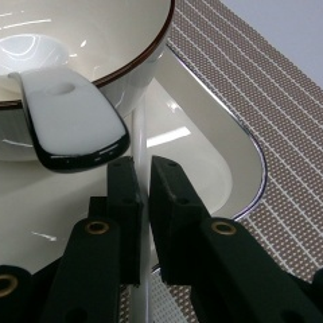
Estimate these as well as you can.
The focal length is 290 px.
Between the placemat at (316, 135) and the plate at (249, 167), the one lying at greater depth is the placemat.
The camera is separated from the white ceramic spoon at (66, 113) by 55 millimetres.
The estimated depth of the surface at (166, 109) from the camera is 165 millimetres.
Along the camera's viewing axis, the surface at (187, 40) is 203 millimetres out.
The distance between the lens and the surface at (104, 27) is 139 millimetres.
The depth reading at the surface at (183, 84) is 163 millimetres.
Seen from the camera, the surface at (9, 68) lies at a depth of 135 millimetres.
